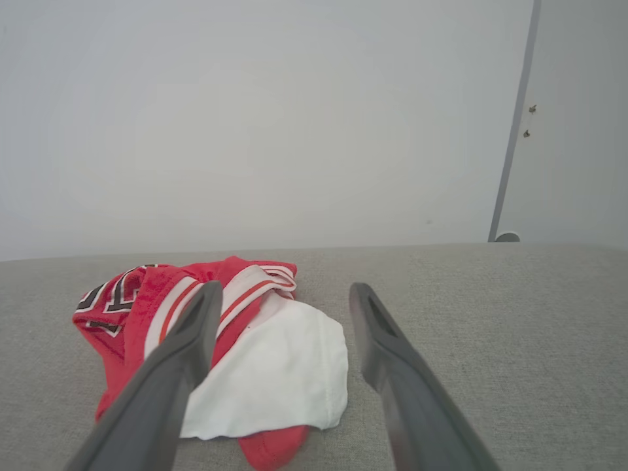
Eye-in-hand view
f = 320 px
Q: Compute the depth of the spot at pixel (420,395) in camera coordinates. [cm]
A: I'd estimate 6.8 cm.
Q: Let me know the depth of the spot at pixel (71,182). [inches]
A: The spot at pixel (71,182) sits about 21.3 in away.
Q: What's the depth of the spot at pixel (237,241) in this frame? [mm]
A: I'd say 593 mm.
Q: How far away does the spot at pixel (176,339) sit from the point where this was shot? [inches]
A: Roughly 3.2 in from the viewpoint.
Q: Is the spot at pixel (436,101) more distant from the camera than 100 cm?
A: no
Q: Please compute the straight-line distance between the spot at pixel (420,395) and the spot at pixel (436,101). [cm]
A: 49.2 cm or so.
